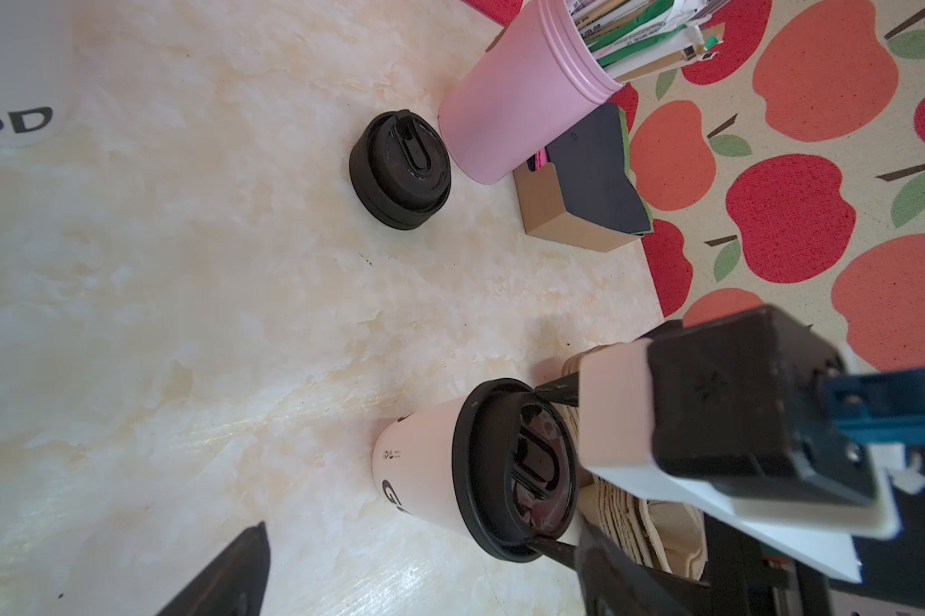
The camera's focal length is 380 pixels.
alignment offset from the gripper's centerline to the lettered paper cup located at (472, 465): right by 28 mm, down by 54 mm
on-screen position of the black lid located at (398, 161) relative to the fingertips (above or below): above
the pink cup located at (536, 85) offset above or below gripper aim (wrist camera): up by 118 mm
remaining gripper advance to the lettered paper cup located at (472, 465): 78 mm
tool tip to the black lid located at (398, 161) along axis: 272 mm
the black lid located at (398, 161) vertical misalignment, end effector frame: up by 63 mm
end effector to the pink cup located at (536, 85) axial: 327 mm
